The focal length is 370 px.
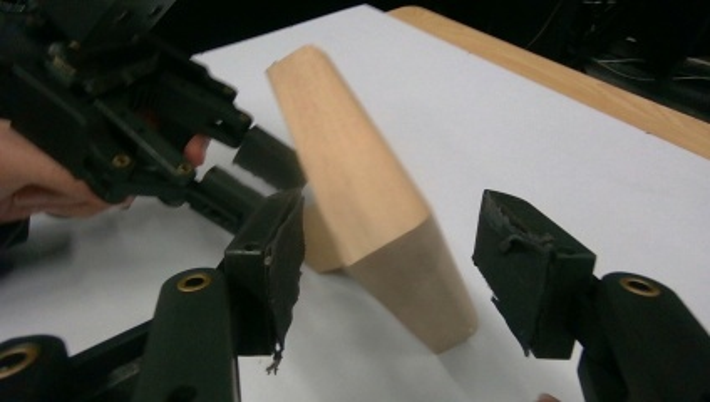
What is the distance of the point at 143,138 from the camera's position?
0.467 feet

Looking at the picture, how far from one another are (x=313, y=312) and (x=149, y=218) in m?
0.142

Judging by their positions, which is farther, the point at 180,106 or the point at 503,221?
the point at 180,106

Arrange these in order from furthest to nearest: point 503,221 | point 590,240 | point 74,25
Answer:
point 590,240
point 74,25
point 503,221

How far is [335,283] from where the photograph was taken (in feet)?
0.724

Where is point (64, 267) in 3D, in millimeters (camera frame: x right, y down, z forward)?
(-186, 43, 232)

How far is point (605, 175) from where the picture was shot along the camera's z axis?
11.08 inches

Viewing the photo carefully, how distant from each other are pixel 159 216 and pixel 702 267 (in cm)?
35.8

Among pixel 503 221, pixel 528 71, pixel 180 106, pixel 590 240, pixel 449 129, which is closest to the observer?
pixel 503 221

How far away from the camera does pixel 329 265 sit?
22.1 centimetres

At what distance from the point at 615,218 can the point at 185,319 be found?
11.21 inches

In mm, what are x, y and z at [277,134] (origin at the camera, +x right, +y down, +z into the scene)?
(-69, -59, 325)

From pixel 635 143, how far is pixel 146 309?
0.389 metres

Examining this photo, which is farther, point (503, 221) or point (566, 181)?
point (566, 181)

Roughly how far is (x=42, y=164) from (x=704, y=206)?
1.327 ft

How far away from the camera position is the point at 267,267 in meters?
0.068

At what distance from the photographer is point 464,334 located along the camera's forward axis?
0.183 meters

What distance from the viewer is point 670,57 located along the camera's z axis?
4.454 ft

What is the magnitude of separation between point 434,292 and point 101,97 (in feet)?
0.493

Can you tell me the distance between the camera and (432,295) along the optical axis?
0.439ft

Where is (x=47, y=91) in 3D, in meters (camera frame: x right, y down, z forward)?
(-0.111, -0.040, 0.131)

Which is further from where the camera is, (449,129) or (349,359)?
(449,129)

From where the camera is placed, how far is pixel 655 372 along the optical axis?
46mm
